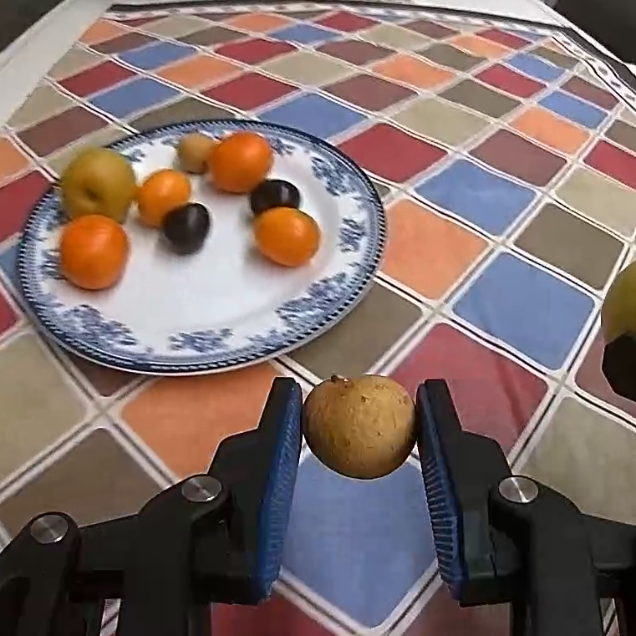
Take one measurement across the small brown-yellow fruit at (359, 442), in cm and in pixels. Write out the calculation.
True span ~ 2.3 cm
Opposite edges: (359, 376), (359, 479)
Span in pixels = 479 - 376 = 103 px
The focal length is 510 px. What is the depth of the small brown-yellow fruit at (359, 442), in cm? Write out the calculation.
Depth = focal length * true span / span in pixels = 510 * 2.3 / 103 = 11.4 cm
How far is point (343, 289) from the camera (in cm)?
25.6
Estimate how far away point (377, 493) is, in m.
0.193
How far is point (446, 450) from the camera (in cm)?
9.2
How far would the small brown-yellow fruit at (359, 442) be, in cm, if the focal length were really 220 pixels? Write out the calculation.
Depth = focal length * true span / span in pixels = 220 * 2.3 / 103 = 4.9 cm
